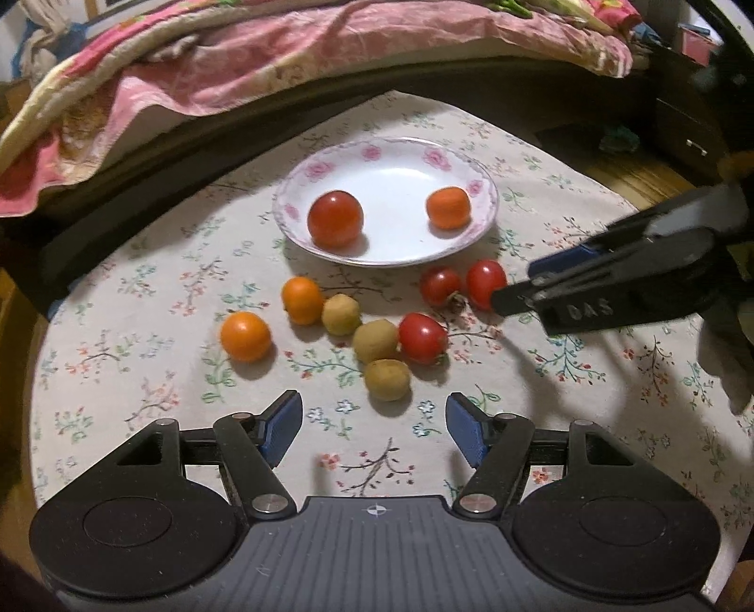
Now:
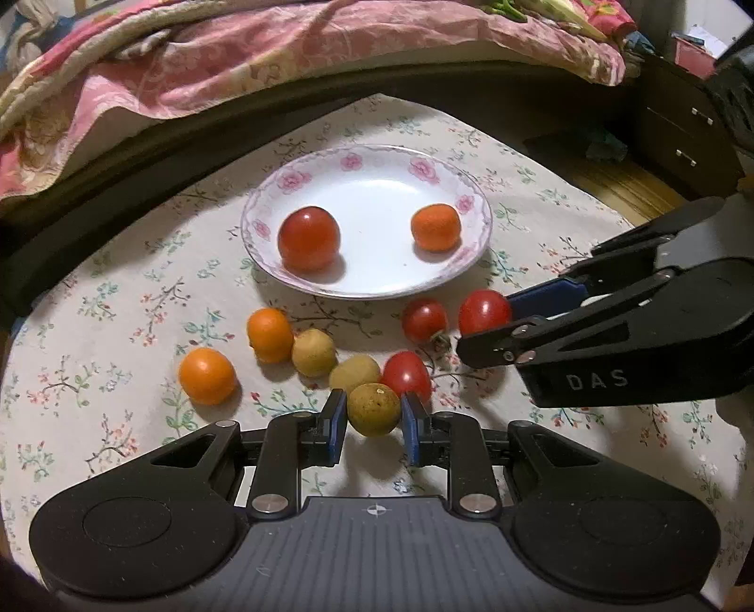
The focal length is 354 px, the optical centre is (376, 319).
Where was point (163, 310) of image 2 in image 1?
[202, 285]
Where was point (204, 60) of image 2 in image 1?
[232, 62]
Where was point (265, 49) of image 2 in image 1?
[287, 51]
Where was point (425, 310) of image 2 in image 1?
[440, 276]
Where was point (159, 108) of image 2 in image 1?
[192, 106]
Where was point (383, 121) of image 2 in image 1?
[399, 116]
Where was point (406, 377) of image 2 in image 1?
[423, 331]
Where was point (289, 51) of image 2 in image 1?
[309, 53]
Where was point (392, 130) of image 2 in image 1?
[407, 124]
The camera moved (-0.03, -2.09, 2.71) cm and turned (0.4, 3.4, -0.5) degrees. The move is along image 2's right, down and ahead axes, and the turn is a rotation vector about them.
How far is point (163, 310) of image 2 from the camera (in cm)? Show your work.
Same point in image 1: (202, 285)
Lens distortion: too large to triangulate
Estimated depth ≈ 22.4 cm
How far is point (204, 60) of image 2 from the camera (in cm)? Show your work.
Same point in image 1: (232, 62)
Lens distortion: too large to triangulate
Estimated depth ≈ 23.5 cm
